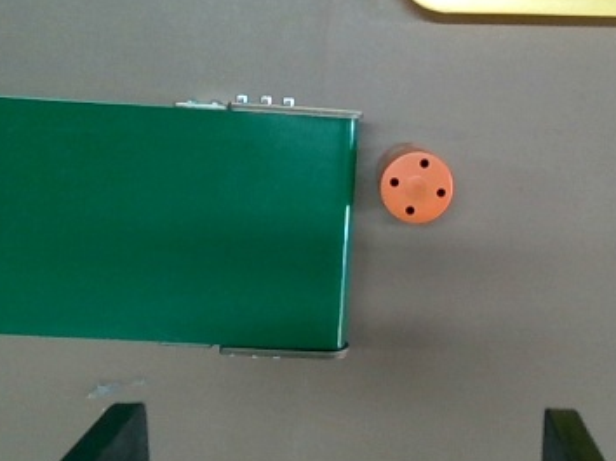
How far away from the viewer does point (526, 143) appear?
47.6 centimetres

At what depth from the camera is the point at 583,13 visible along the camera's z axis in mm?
432

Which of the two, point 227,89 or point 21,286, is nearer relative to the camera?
point 21,286

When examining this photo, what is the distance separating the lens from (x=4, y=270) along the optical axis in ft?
1.461

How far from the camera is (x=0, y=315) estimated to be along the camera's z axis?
0.450 metres

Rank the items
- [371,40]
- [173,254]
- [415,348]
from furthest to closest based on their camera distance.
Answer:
1. [415,348]
2. [371,40]
3. [173,254]

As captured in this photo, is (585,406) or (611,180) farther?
(585,406)

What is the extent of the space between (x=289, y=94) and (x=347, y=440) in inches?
10.53

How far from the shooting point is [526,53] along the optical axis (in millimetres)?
463

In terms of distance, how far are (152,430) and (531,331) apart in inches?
11.72

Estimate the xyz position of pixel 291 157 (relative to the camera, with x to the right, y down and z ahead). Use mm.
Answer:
(-9, -46, 420)

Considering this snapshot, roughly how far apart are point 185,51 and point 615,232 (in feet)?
1.121

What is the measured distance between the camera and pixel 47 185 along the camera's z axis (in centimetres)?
43.3

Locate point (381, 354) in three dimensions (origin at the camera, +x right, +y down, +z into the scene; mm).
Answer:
(57, 93, 516)

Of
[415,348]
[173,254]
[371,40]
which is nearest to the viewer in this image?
[173,254]

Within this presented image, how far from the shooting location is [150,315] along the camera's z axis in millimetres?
445

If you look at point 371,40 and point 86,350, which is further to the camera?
point 86,350

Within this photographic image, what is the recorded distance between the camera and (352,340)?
1.689ft

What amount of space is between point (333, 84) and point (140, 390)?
0.887ft

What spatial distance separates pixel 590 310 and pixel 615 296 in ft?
0.071

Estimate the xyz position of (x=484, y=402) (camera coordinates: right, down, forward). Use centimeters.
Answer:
(13.7, 13.3, 51.9)

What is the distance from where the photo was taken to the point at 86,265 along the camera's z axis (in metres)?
0.441

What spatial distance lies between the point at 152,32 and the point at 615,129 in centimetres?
34.1
